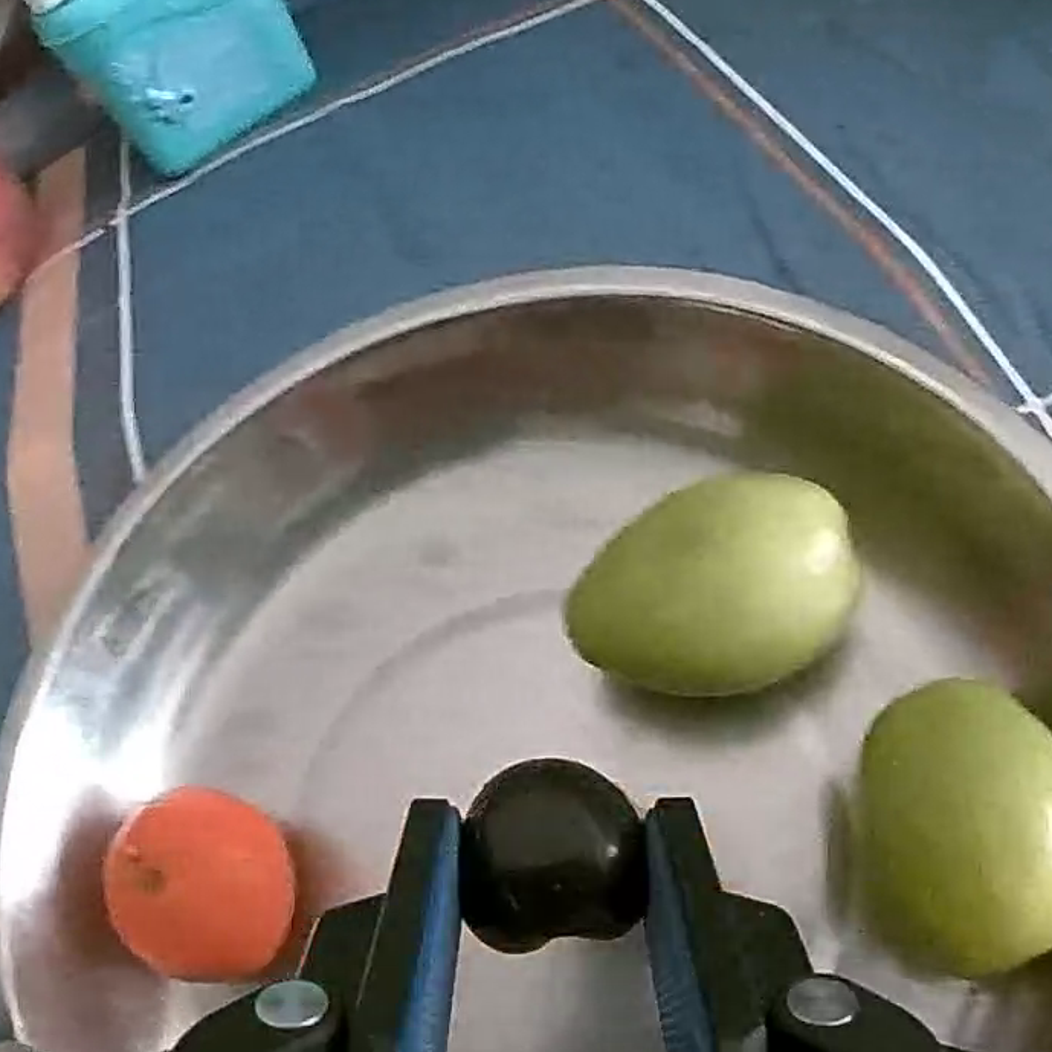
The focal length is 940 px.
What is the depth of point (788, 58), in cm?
24.5
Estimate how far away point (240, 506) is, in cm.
20.0
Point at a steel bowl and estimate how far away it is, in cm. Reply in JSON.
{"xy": [979, 556], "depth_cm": 16.0}
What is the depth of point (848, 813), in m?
0.161
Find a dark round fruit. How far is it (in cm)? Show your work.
Pixel: (548, 875)
Edge pixels: (554, 759), (554, 939)
Size in the image = 939 − 759 = 180 px
Physical size ≈ 2.3 cm
Depth = focal length × physical size / size in the image = 940 × 2.3 / 180 = 12.0 cm
